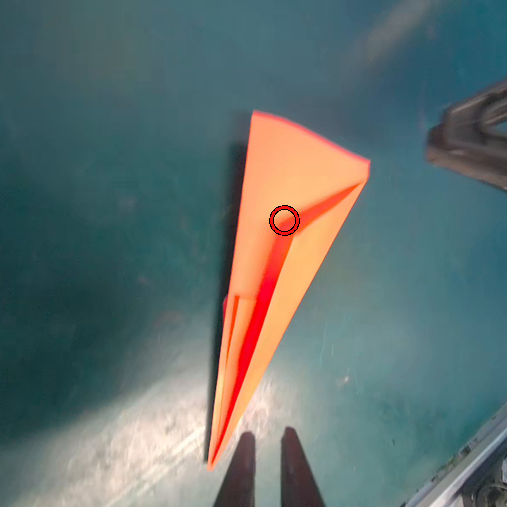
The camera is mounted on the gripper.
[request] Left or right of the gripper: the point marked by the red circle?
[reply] right
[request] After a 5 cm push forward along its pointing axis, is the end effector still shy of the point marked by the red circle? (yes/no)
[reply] yes
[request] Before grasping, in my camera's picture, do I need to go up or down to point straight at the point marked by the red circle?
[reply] up
